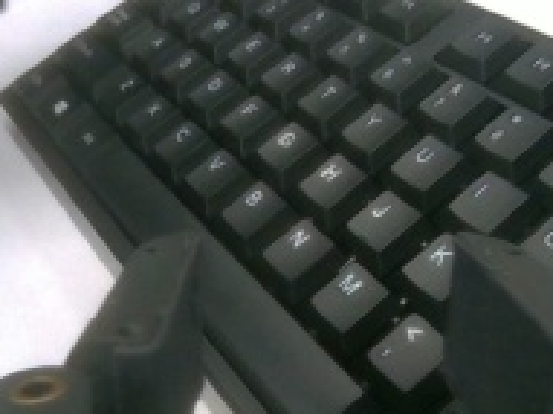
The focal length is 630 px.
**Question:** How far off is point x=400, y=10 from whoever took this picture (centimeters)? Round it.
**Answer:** Approximately 19 cm

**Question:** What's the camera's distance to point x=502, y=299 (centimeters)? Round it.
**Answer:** Approximately 8 cm

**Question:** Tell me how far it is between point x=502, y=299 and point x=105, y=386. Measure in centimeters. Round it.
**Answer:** Approximately 5 cm

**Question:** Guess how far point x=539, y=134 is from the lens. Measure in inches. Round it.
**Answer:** Approximately 6 in

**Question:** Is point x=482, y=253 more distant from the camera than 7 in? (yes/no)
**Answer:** No

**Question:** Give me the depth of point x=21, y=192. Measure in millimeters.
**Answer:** Approximately 224 mm

